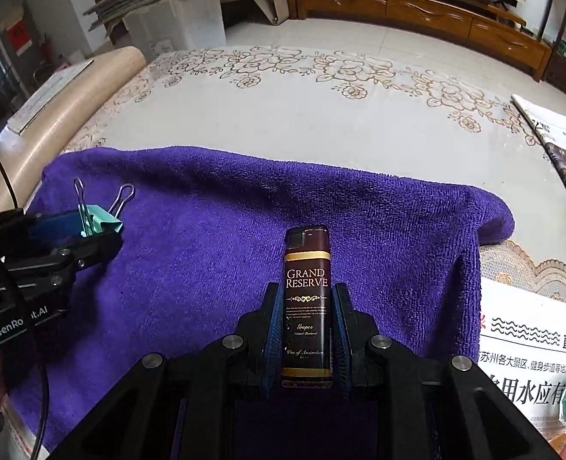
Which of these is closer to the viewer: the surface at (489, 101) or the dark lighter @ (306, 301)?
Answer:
The dark lighter @ (306, 301) is in front.
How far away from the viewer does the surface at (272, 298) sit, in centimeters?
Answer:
Somewhere near 11cm.
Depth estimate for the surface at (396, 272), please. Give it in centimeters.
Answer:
Estimated at 12cm.
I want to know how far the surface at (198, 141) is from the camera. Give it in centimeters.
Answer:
Estimated at 21cm.
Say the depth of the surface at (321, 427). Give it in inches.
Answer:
It's 4in away.
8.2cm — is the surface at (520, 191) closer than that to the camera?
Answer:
no
